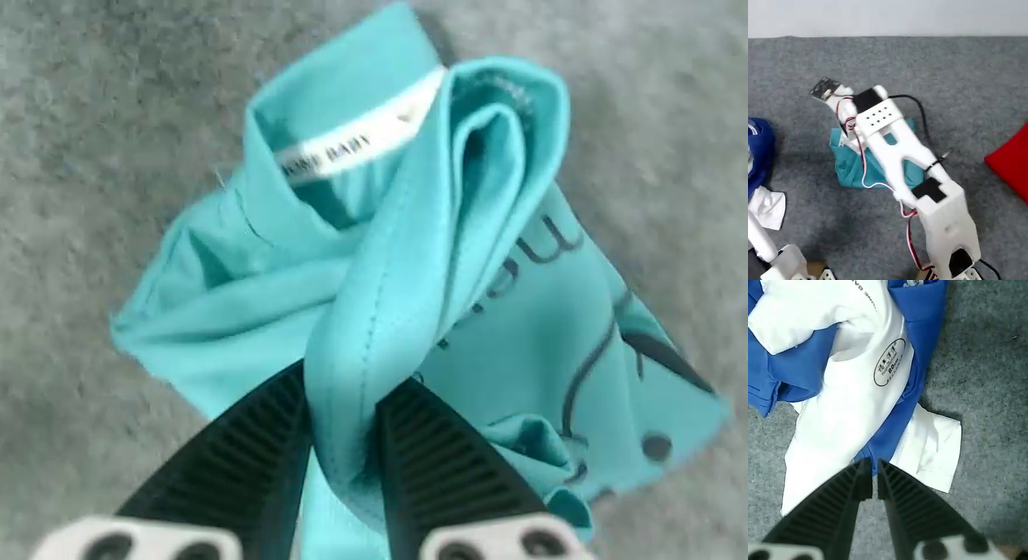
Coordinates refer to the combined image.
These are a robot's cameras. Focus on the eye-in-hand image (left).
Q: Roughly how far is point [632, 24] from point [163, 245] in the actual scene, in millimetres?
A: roughly 153 mm
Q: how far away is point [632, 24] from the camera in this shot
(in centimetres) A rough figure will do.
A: Close to 15 cm.
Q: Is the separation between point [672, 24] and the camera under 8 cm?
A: nope
